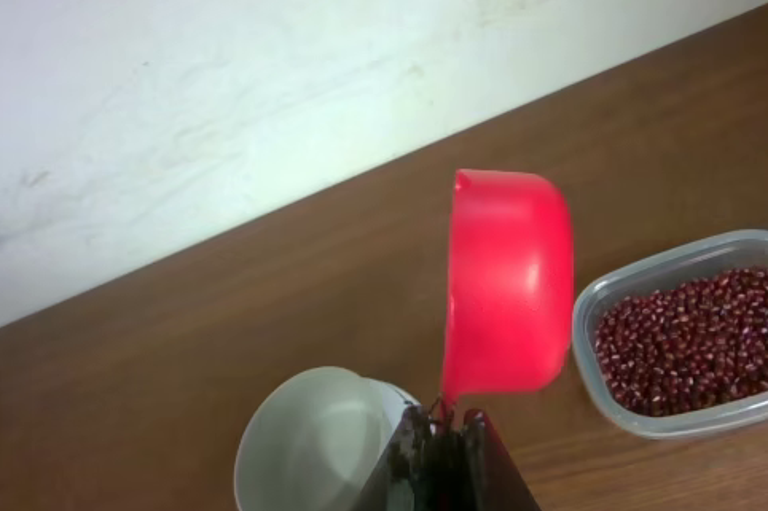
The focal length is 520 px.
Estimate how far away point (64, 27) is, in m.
0.48
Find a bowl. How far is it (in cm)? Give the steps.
Location: (736, 250)
Opposite edges: (687, 244), (747, 424)
Span in the image = √((747 − 687)² + (424 − 244)²) = 190 px
Real span ≈ 12.1 cm
Distance = focal length × real span ÷ span in the image = 520 × 12.1 ÷ 190 = 33.1 cm
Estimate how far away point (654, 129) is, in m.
0.53
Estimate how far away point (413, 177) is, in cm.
62.1
